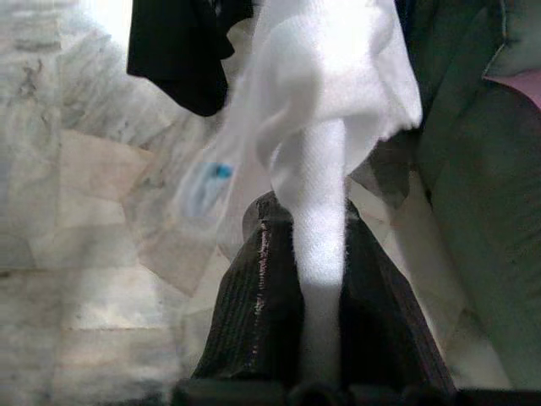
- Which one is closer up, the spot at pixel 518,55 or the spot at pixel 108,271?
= spot at pixel 518,55
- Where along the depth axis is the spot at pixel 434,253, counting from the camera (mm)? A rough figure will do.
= 892
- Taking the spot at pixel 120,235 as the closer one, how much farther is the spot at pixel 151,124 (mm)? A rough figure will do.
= 237
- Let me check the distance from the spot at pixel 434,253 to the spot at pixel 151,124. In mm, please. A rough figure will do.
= 933
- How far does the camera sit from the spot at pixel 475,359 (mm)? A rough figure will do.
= 769
